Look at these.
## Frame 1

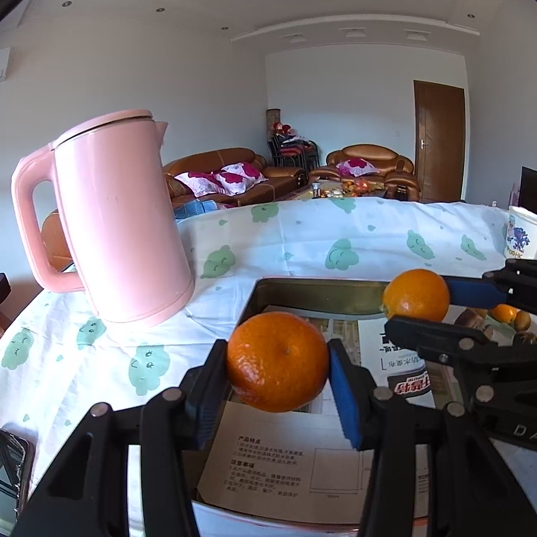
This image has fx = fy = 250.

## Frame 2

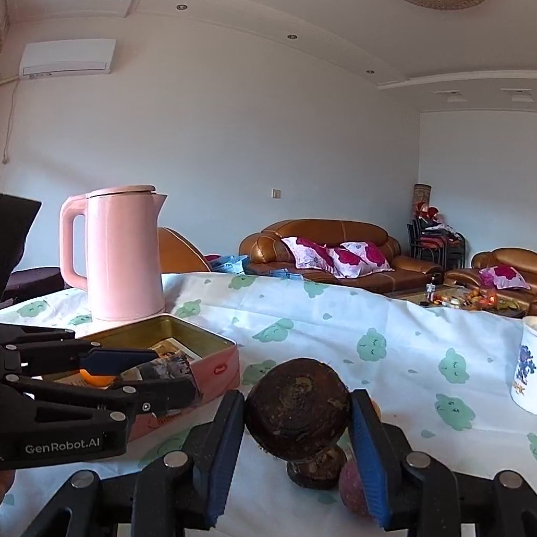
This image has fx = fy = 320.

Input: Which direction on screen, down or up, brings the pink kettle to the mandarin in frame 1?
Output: down
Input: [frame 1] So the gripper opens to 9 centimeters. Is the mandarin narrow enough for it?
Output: yep
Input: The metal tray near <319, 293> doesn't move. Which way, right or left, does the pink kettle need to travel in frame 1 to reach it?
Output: right
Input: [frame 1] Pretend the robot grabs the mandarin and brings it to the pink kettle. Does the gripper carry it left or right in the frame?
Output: left
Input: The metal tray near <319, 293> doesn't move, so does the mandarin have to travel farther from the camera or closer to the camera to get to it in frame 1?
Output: farther
